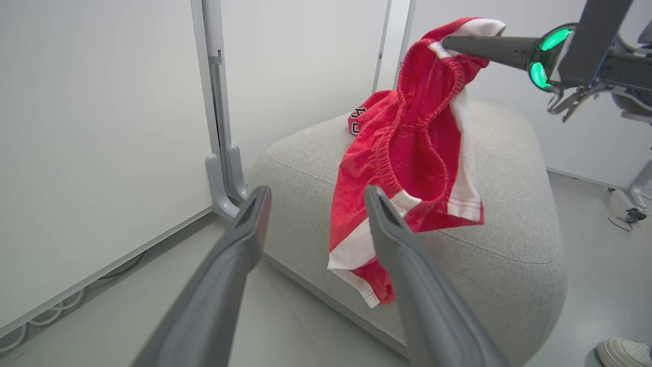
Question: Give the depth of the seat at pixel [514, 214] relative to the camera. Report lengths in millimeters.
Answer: Around 342 millimeters.

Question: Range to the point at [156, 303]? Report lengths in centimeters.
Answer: It's about 55.6 centimeters away.

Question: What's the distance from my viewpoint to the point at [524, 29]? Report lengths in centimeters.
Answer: The point at [524, 29] sits about 98.2 centimeters away.

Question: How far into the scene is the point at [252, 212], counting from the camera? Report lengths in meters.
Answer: Estimated at 0.089 meters.

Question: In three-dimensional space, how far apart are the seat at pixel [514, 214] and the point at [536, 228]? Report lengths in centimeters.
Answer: Straight line: 3.0 centimeters.

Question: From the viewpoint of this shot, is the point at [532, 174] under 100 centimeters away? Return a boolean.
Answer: True

